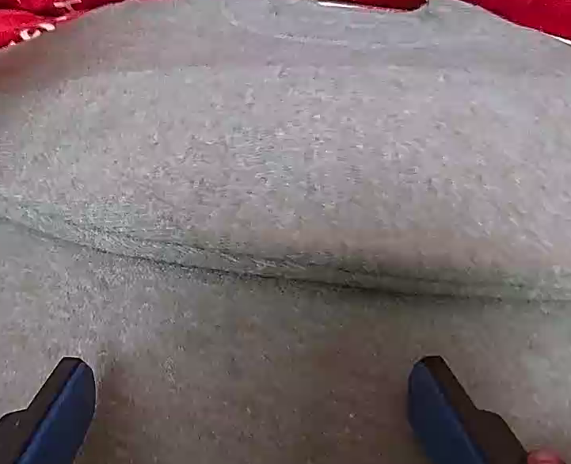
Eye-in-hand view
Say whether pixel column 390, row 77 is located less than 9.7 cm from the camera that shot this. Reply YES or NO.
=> NO
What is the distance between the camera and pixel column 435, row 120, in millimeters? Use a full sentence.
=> The range from the camera to pixel column 435, row 120 is 190 mm.
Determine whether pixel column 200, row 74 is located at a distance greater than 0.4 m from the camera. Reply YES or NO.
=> NO
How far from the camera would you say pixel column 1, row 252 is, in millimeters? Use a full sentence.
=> In camera coordinates, pixel column 1, row 252 has a depth of 158 mm.
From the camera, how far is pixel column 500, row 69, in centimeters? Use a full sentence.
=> The camera sees pixel column 500, row 69 at a depth of 22.0 cm.
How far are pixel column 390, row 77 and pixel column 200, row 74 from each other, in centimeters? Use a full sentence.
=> The Euclidean distance from pixel column 390, row 77 to pixel column 200, row 74 measures 9.1 cm.
